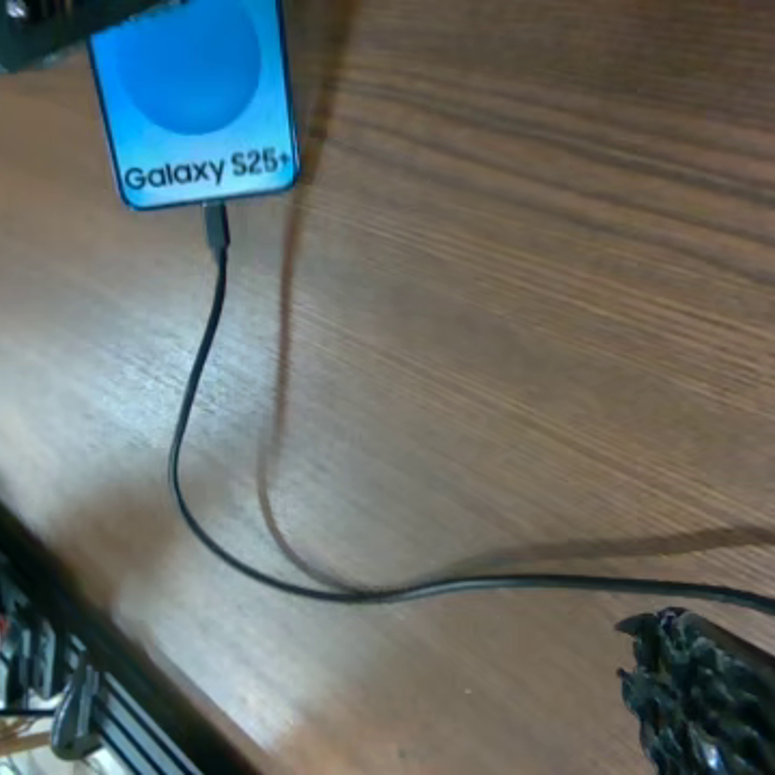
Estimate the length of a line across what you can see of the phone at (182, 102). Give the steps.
Physical size ≈ 7.2 cm
Opposite edges: (105, 113), (286, 89)
Apparent size = sqrt((286 - 105)^2 + (113 - 89)^2) = 183 px
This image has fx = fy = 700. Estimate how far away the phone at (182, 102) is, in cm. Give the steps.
Distance from the camera = focal length * physical size / apparent size = 700 * 7.2 / 183 = 27.5 cm
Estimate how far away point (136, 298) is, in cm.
38.9
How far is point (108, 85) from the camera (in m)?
0.270
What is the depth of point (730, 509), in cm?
20.4
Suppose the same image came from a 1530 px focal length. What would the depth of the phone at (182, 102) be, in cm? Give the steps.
Distance from the camera = focal length * physical size / apparent size = 1530 * 7.2 / 183 = 60.2 cm
